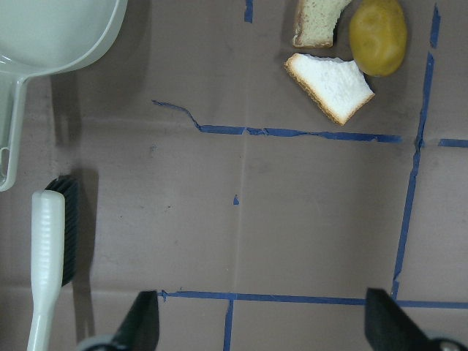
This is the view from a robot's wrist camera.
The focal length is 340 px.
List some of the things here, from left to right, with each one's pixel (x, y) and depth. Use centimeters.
- white plastic pan: [42, 37], 42.5 cm
- white brush: [48, 206], 40.6 cm
- bread slice: [315, 20], 41.0 cm
- bread slice: [338, 87], 43.0 cm
- yellow potato: [378, 28], 38.5 cm

